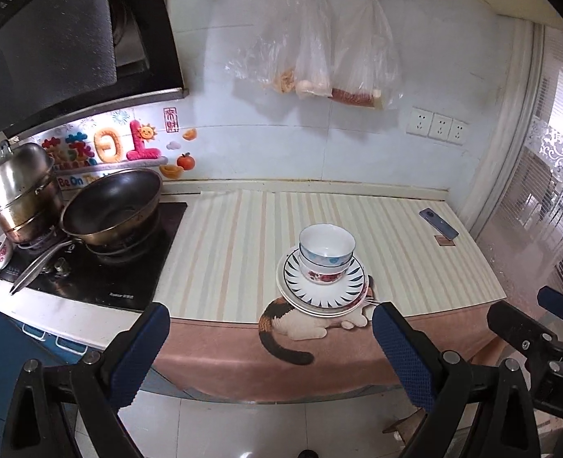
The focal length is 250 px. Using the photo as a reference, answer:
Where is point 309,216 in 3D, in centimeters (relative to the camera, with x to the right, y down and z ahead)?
(8.4, -3.7, 75.2)

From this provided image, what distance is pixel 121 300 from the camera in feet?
1.590

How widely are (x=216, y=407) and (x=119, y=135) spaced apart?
1.191m

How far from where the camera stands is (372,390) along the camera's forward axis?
881 mm

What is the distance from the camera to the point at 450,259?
25.39 inches

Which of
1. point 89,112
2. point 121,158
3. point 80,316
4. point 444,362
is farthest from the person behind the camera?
point 121,158

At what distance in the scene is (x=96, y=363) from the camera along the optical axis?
0.190ft

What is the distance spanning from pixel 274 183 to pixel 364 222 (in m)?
0.314

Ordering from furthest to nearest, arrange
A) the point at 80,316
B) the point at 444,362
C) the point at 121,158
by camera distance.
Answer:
1. the point at 121,158
2. the point at 80,316
3. the point at 444,362

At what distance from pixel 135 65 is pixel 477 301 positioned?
110.4cm

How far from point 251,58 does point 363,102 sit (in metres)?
0.294

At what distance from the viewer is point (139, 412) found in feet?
2.724

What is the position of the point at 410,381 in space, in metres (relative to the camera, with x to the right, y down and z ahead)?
(0.048, 0.055, 0.071)

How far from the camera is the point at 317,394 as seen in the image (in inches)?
20.88

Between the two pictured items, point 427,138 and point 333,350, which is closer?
point 333,350

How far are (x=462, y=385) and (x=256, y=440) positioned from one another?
3.910 feet

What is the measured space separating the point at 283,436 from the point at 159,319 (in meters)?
1.169

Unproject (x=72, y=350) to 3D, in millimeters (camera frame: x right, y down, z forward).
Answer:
(-553, 324, 438)

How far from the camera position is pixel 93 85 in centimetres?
35.6

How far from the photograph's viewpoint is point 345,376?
47.1 cm

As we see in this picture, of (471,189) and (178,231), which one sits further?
(471,189)

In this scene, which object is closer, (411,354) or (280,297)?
(411,354)

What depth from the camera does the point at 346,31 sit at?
0.472 m
